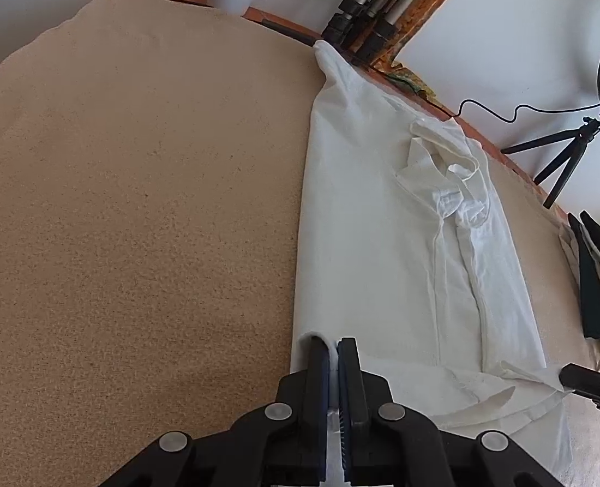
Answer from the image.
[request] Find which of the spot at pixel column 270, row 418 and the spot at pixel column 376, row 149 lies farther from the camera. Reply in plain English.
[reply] Of the spot at pixel column 270, row 418 and the spot at pixel column 376, row 149, the camera is farther from the spot at pixel column 376, row 149.
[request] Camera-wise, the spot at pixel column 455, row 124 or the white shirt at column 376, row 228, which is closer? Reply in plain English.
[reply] Between the spot at pixel column 455, row 124 and the white shirt at column 376, row 228, the lens is nearest to the white shirt at column 376, row 228.
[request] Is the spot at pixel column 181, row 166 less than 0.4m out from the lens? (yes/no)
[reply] yes
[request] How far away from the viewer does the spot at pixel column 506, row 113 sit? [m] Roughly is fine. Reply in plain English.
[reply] Along the camera's viewing axis, the spot at pixel column 506, row 113 is 0.47m out.
